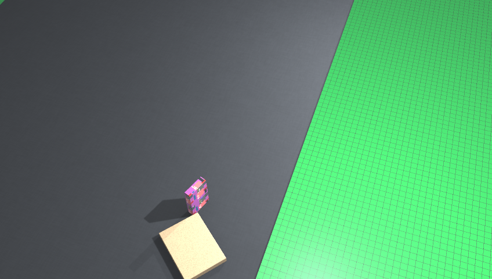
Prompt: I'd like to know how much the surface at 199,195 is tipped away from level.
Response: About 90°.

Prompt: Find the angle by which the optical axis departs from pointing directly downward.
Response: About 37°.

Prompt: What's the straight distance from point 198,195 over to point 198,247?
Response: About 11.6cm.

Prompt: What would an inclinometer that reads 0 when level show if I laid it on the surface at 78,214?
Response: About 0°.

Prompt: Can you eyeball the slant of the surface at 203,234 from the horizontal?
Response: About 0°.

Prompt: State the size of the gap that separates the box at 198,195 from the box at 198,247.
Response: About 0.5cm.

